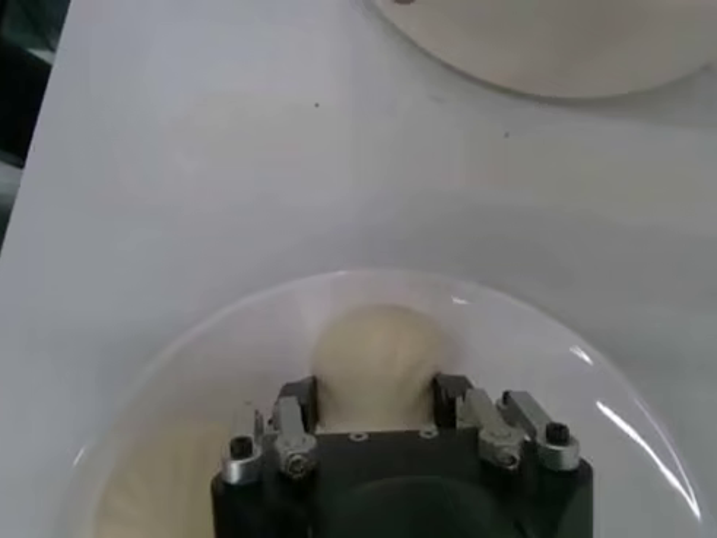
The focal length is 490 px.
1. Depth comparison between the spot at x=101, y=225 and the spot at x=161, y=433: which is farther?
The spot at x=101, y=225.
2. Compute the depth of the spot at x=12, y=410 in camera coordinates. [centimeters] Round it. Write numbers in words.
Twenty-four centimetres.
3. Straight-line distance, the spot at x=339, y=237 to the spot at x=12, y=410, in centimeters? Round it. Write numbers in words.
Nineteen centimetres.
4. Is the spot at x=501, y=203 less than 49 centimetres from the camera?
Yes.
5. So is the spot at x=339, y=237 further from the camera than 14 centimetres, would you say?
Yes.
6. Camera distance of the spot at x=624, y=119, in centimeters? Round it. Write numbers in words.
Twenty-nine centimetres.
